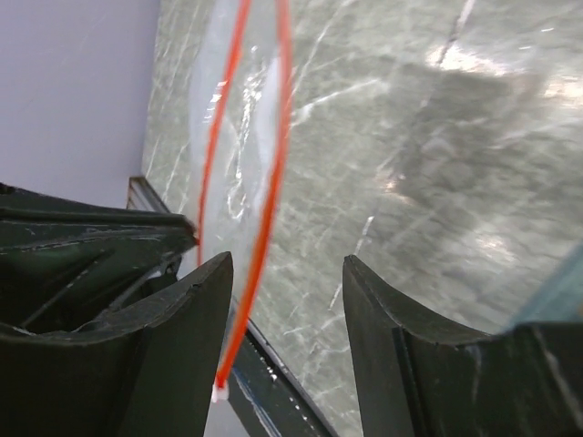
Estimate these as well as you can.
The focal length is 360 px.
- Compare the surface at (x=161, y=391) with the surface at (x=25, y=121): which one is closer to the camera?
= surface at (x=161, y=391)
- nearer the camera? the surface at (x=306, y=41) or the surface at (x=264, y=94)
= surface at (x=306, y=41)
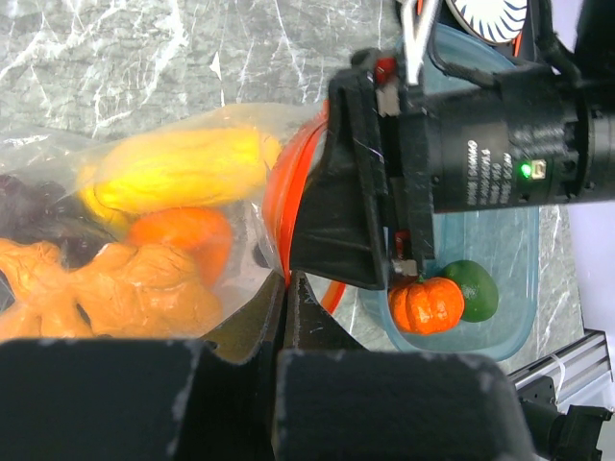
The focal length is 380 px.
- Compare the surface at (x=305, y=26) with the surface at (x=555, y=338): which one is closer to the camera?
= surface at (x=305, y=26)
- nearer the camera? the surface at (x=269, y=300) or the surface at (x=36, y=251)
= surface at (x=269, y=300)
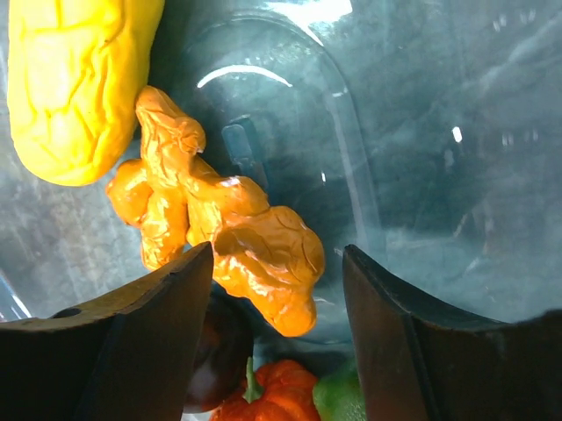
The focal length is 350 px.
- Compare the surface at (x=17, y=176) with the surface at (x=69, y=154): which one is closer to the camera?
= surface at (x=69, y=154)
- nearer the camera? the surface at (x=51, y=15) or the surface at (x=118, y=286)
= surface at (x=51, y=15)
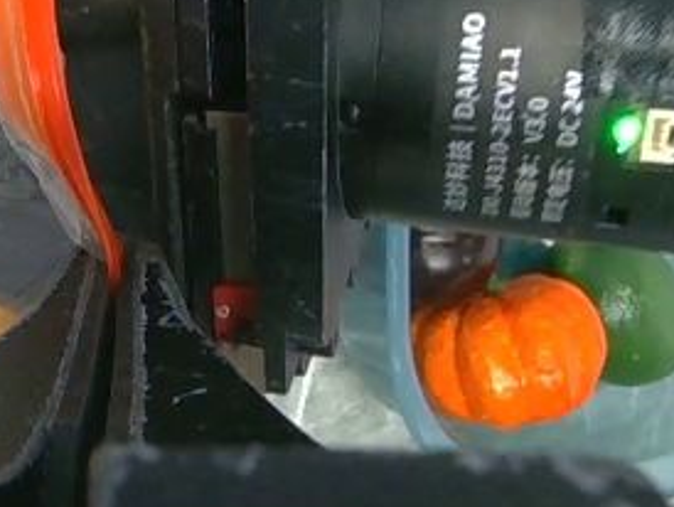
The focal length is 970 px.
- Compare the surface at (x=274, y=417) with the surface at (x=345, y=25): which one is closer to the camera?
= surface at (x=274, y=417)
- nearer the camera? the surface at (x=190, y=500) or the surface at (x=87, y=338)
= surface at (x=190, y=500)
